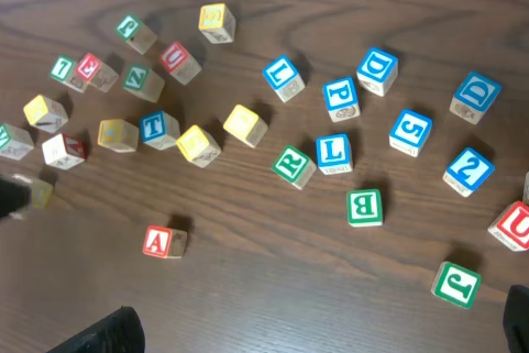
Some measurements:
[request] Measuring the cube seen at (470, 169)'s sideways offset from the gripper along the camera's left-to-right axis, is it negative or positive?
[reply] positive
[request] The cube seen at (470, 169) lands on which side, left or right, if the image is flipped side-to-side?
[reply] left
